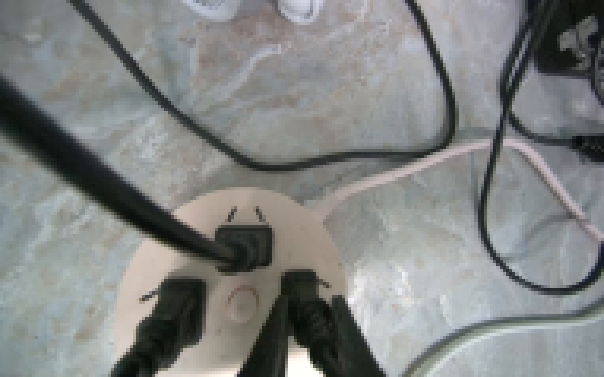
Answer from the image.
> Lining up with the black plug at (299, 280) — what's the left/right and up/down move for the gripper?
left: 5 mm; up: 3 mm
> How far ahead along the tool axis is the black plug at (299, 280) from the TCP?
about 11 mm
